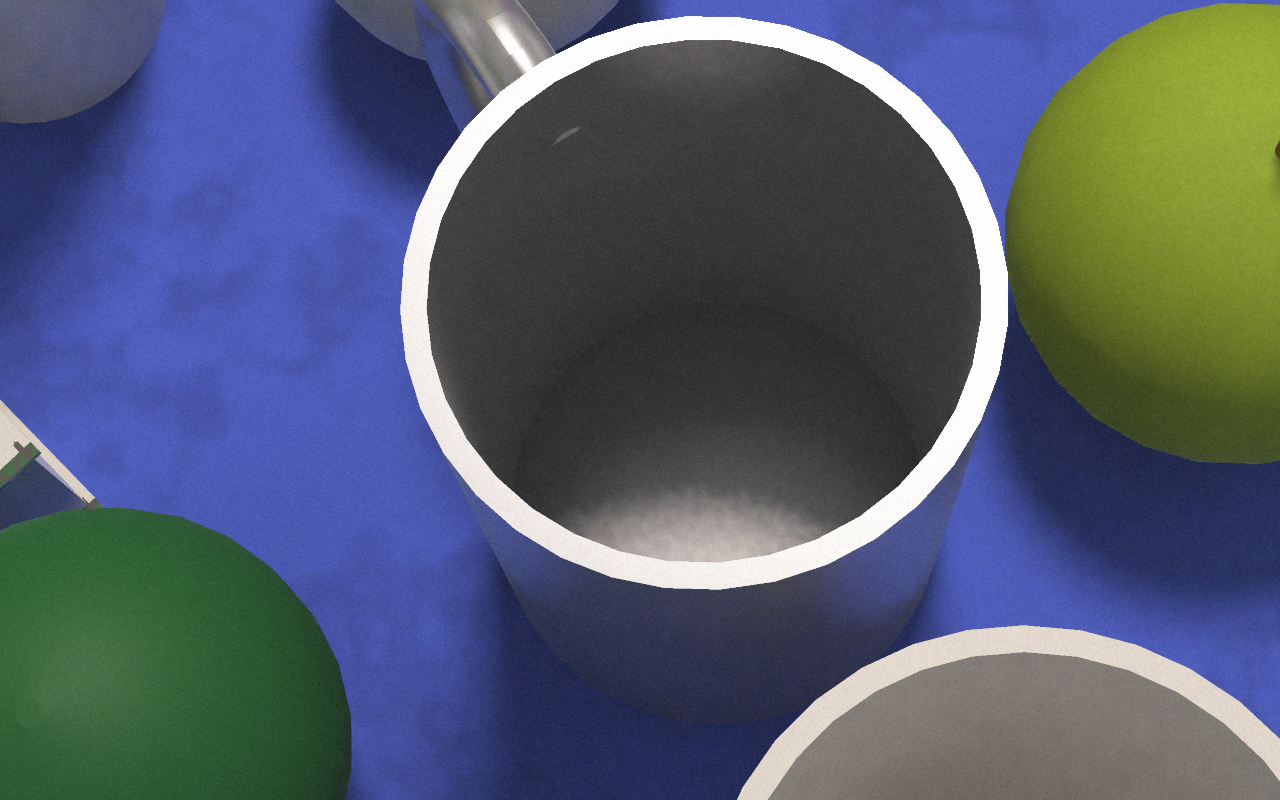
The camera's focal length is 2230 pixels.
<question>What's the camera's distance to the mug seen at (x=700, y=345)? Report lengths in centimeters. Format: JSON</question>
<answer>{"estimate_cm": 34.8}</answer>
<question>From this vantage point, how far off is point (x=512, y=50)? Report lengths in centimeters. Format: JSON</question>
<answer>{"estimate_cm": 27.5}</answer>
<question>Tell me how far it is between the mug seen at (x=700, y=345) and point (x=895, y=20). Report lengths in centimeters. Format: JSON</question>
<answer>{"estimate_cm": 6.6}</answer>
